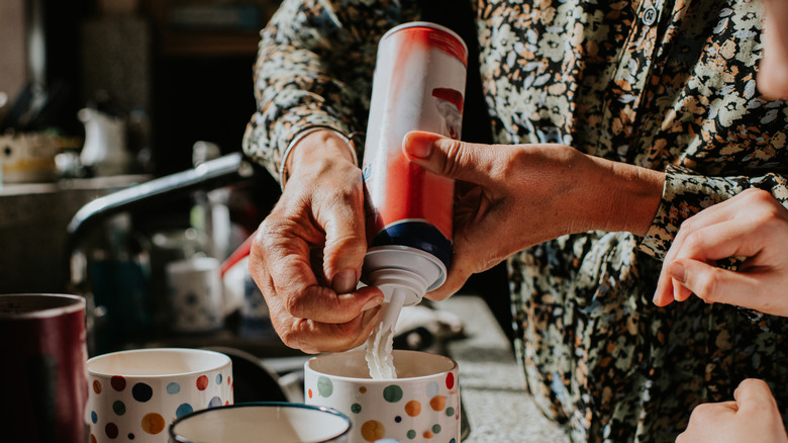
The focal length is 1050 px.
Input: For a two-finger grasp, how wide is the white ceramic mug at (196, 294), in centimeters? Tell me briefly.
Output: 9.1 cm wide.
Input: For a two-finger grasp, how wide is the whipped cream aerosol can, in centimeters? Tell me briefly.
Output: 5.6 cm wide.
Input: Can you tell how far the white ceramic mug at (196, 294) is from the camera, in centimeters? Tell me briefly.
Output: Roughly 129.9 cm from the viewpoint.
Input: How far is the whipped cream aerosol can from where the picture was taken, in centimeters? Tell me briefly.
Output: Around 64.4 cm.
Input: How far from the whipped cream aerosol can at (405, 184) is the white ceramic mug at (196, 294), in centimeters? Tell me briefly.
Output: Close to 71.0 cm.
